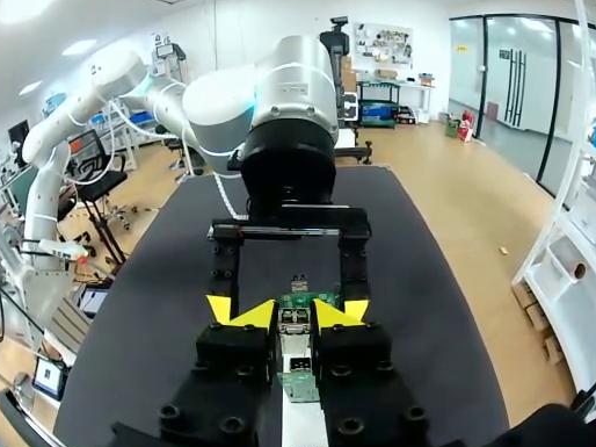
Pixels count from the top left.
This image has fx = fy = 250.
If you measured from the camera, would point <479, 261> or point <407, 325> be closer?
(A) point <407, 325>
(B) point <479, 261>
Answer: (A)
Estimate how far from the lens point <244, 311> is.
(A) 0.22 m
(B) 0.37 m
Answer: (B)
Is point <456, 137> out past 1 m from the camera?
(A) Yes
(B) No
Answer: (A)
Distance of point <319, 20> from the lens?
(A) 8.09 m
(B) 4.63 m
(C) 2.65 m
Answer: (C)
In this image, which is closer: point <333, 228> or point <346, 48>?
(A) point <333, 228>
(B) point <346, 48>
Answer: (A)
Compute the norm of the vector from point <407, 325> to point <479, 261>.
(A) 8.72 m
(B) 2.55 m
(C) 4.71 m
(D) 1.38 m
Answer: (D)
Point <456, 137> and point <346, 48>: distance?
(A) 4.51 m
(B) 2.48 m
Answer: (B)
